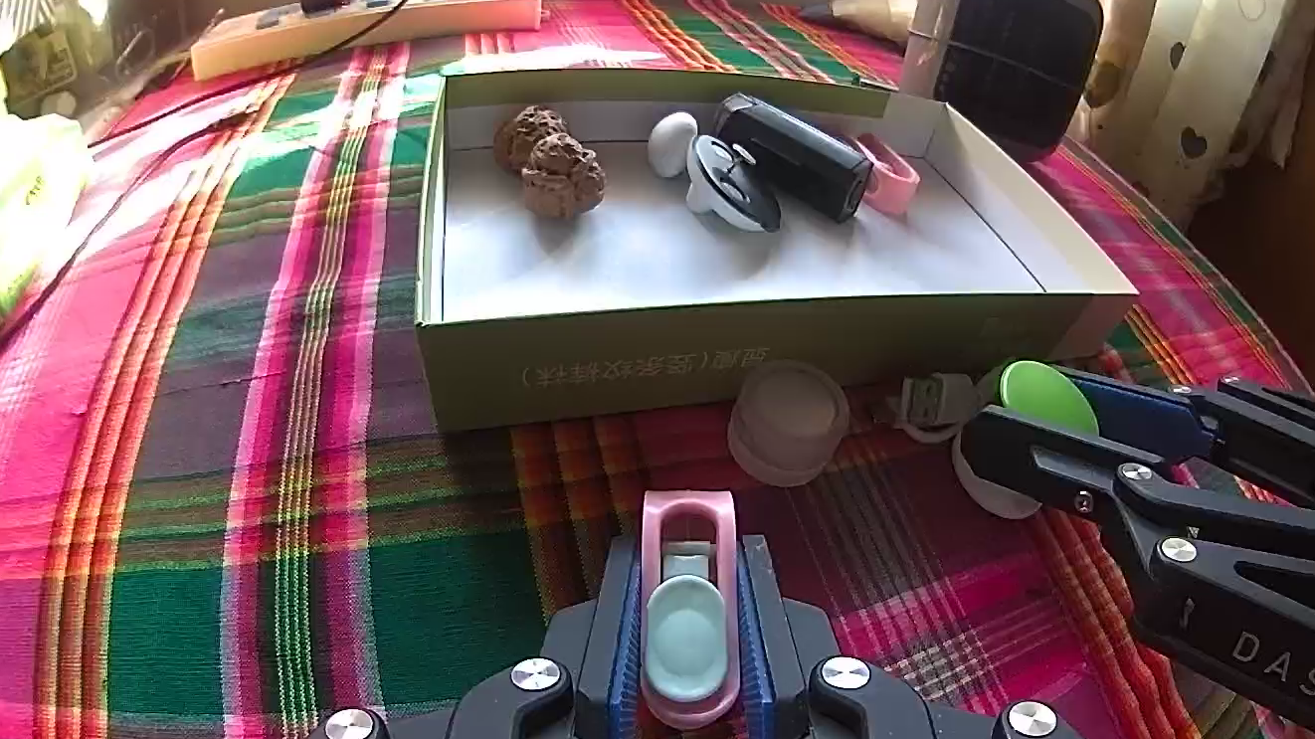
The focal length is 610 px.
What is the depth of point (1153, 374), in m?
0.21
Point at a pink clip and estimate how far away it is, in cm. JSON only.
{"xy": [888, 177], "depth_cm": 23.2}
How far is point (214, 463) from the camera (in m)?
0.12
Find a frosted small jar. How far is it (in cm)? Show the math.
Pixel: (789, 421)
Opposite edges: (754, 477), (818, 368)
Apparent size = √((818 − 754)² + (477 − 368)²) = 126 px
Physical size ≈ 3.1 cm
Distance from the camera = focal length × physical size ÷ apparent size = 610 × 3.1 ÷ 126 = 15.0 cm
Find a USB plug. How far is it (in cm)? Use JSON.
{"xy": [928, 401], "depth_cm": 15.7}
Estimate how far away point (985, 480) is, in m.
0.15
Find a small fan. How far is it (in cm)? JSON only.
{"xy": [1008, 38], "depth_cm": 26.6}
